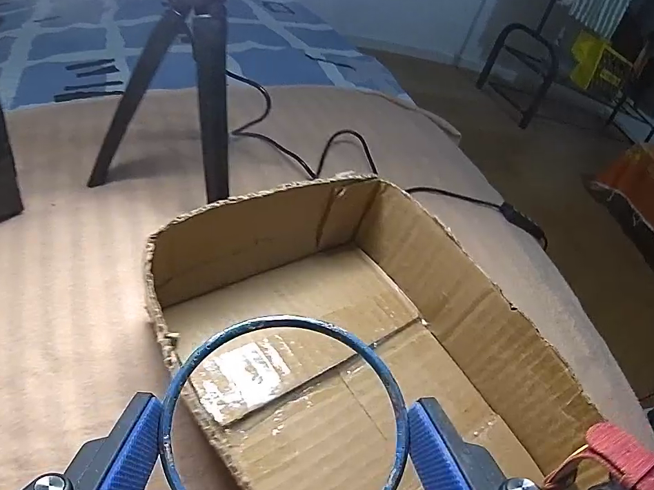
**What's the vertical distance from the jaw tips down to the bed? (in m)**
The tips are 0.090 m up.

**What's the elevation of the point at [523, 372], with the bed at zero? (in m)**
It's 0.039 m up.

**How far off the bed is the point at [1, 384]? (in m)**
It's 0.000 m up.

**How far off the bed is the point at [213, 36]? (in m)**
It's 0.127 m up.

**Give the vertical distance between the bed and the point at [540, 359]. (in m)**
Its height is 0.053 m.

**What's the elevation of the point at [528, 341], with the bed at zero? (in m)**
It's 0.053 m up.

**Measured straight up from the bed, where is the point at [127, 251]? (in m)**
It's 0.000 m up.

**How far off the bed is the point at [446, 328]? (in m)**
Its height is 0.016 m.

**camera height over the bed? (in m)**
The camera is at 0.211 m.

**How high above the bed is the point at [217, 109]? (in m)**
It's 0.083 m up.

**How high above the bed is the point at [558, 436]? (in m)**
Its height is 0.032 m.

